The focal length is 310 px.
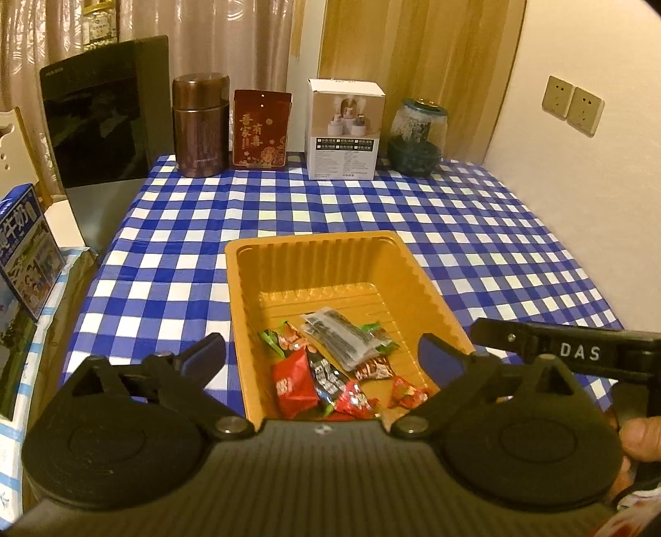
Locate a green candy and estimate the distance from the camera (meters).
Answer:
(380,334), 0.323 meters

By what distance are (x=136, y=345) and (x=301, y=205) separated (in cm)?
34.5

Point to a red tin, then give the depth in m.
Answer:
[260,130], 0.536 m

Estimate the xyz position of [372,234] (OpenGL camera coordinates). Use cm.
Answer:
(6.2, 3.3, -37.8)

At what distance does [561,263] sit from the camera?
1.584ft

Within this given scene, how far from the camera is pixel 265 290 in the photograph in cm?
36.4

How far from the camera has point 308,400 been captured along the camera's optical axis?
242 mm

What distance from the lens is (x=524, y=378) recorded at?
7.3 centimetres

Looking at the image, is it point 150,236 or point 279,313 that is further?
point 150,236

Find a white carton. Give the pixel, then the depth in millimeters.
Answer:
(345, 132), 532 millimeters

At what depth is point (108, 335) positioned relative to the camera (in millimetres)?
283

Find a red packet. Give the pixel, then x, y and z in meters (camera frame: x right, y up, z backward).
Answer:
(293, 384), at (-0.025, -0.107, -0.254)

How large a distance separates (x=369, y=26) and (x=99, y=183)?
78.8 cm

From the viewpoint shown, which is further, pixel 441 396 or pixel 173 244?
pixel 173 244

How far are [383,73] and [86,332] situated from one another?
71.2 cm

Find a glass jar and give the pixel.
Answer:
[417,141]

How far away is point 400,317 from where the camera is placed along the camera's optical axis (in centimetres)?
35.3

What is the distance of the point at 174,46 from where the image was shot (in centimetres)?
103.5

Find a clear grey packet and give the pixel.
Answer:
[335,335]

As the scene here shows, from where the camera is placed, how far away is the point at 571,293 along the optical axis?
42.2 centimetres

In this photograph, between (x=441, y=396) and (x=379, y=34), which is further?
(x=379, y=34)

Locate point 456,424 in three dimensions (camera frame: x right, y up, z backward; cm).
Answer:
(3.0, -3.6, -5.7)

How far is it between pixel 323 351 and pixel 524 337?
0.711ft
